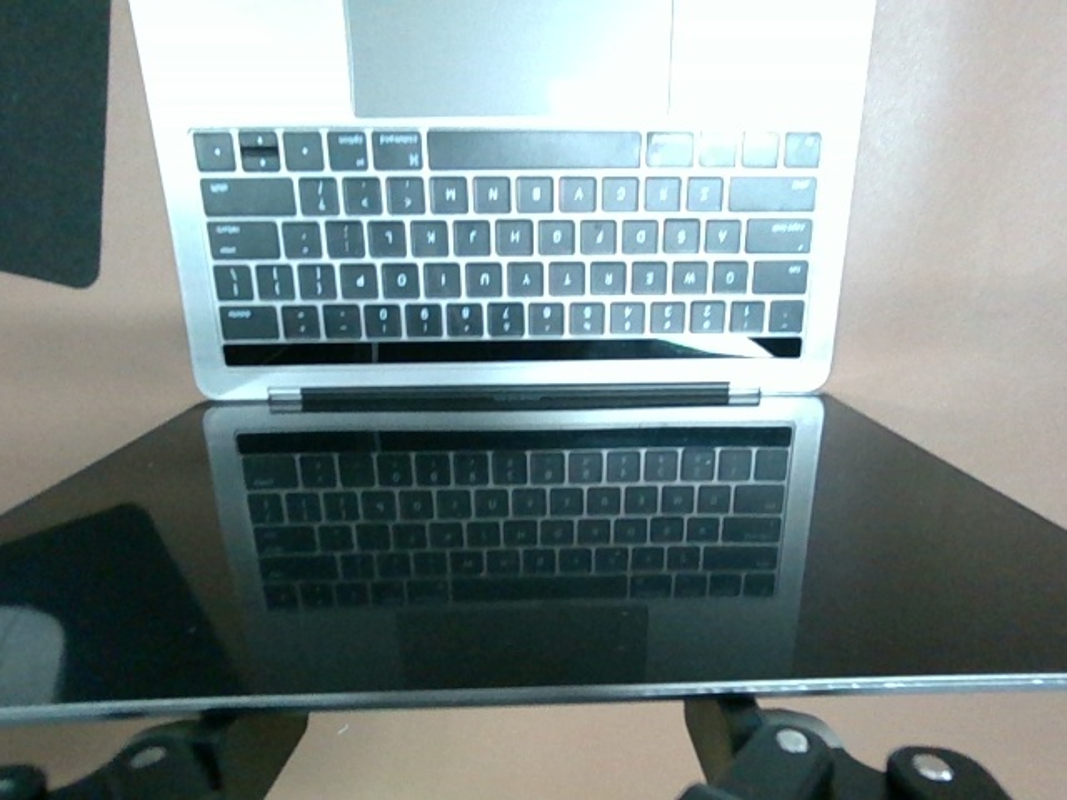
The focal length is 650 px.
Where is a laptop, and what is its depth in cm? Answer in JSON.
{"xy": [564, 199], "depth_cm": 28.3}
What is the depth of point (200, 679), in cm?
12.9
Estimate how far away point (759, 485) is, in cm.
21.8
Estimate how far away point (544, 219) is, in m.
0.286
